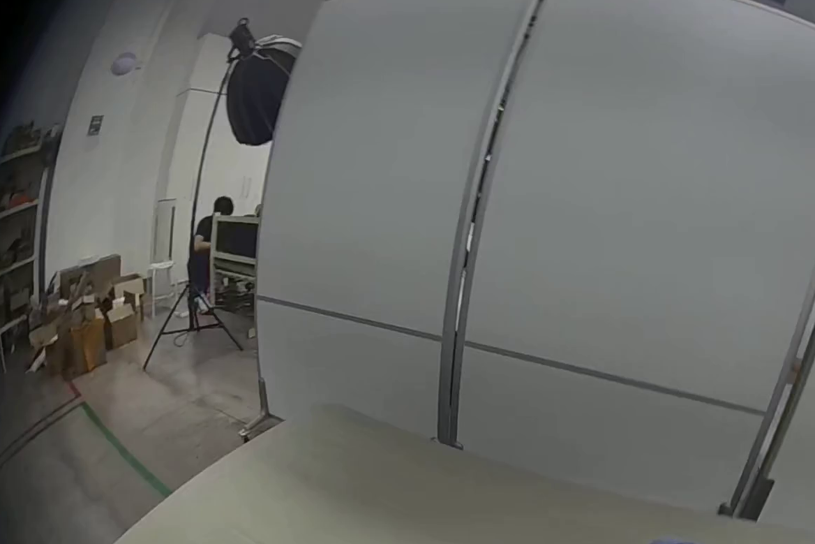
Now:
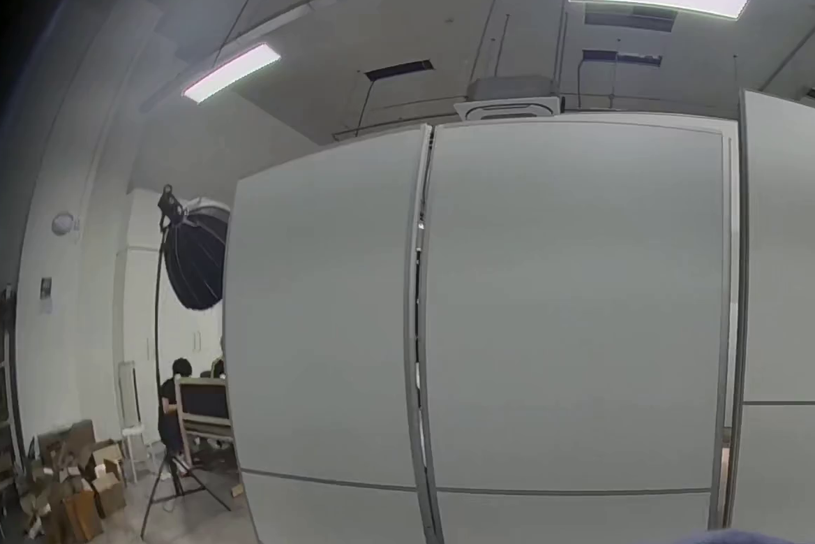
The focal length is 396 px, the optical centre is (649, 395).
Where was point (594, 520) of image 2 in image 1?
[629, 418]
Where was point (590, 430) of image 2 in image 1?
[654, 315]
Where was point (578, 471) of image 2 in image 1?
[628, 357]
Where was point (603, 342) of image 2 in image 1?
[693, 222]
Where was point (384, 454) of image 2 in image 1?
[415, 300]
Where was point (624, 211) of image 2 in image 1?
[747, 95]
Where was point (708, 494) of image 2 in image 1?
[760, 418]
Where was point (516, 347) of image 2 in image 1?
[594, 204]
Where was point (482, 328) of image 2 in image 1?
[561, 176]
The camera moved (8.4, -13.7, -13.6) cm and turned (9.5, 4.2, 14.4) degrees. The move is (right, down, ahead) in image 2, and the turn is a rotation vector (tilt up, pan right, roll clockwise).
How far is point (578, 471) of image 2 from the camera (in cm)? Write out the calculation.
Match in image 1: (628, 357)
Lens distortion: small
Corrected for the turn = (628, 357) rotated by (-9.5, -4.2, -14.4) degrees = (598, 432)
Parallax in y = 432 - 471 = -39 px
Pixels from centre = 432 - 395 = 37 px
Depth = (focal length * move down - pixels from centre * move ahead) / parallax = (396 * (-13.7) - 37 * (-13.6)) / (-39) = (-5425.2 - (-503.2)) / (-39) = -4922 / (-39) = 126.2 cm
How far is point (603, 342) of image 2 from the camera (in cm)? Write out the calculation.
Match in image 1: (693, 222)
Lens distortion: too large to triangulate
Depth ~ 119.2 cm
